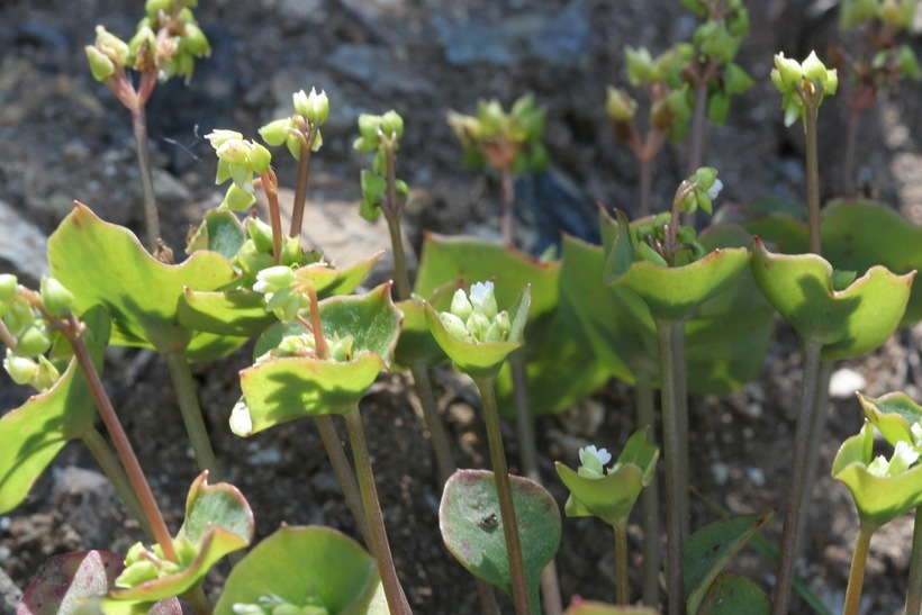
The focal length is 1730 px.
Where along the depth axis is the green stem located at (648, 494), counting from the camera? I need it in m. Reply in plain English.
In camera coordinates, the green stem located at (648, 494) has a depth of 0.35m.

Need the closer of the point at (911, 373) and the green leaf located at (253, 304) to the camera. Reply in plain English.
Weighing the point at (911, 373) against the green leaf located at (253, 304) for camera distance, the nearer is the green leaf located at (253, 304).

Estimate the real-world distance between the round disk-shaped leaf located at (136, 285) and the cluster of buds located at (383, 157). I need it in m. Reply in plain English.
The actual distance between the round disk-shaped leaf located at (136, 285) and the cluster of buds located at (383, 157) is close to 0.05m.

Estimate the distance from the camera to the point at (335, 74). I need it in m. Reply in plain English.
The picture puts the point at (335, 74) at a depth of 0.43m.

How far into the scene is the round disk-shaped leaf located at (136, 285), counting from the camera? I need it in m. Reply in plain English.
Looking through the camera, the round disk-shaped leaf located at (136, 285) is about 0.31m away.

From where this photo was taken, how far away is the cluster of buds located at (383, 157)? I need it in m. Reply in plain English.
The cluster of buds located at (383, 157) appears at a camera distance of 0.33m.

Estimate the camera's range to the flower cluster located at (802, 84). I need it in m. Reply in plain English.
The picture puts the flower cluster located at (802, 84) at a depth of 0.31m.

